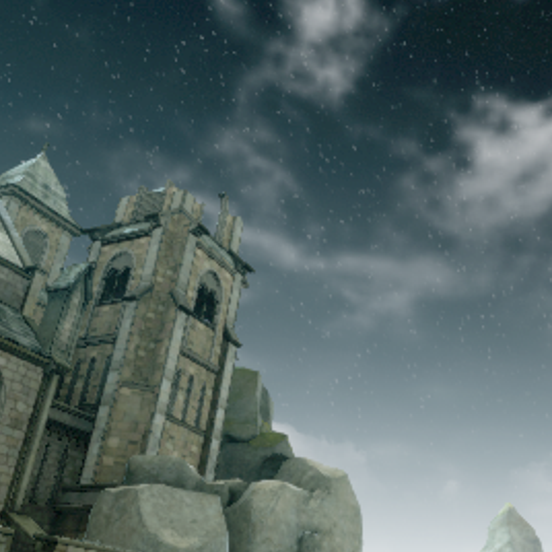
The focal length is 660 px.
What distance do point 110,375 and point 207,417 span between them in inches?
217

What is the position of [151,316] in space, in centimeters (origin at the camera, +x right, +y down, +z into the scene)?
(-573, 222, 3428)

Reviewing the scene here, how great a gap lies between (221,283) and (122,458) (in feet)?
37.4

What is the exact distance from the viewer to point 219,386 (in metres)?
35.8

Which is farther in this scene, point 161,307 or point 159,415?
point 161,307

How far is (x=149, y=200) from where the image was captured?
1573 inches

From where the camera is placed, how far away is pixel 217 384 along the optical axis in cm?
3594

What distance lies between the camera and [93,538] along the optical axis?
88.3 feet

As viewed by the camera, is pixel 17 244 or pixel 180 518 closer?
pixel 180 518

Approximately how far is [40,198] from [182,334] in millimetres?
20201

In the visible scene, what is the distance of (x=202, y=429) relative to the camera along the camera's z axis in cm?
3468

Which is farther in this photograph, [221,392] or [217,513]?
[221,392]

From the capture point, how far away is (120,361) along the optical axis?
3248 cm

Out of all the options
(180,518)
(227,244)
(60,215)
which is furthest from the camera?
(60,215)

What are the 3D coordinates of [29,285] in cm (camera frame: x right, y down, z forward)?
(-1096, 76, 3401)

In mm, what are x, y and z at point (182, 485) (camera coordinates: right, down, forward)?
(-3778, 9029, 28625)

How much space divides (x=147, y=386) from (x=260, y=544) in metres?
9.08

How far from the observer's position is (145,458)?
96.2 feet

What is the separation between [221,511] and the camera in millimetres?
28012

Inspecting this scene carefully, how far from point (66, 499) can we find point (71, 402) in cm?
526

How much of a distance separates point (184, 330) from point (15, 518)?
11.2 meters

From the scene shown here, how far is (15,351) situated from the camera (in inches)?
1153

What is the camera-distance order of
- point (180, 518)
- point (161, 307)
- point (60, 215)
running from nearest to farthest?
point (180, 518) < point (161, 307) < point (60, 215)
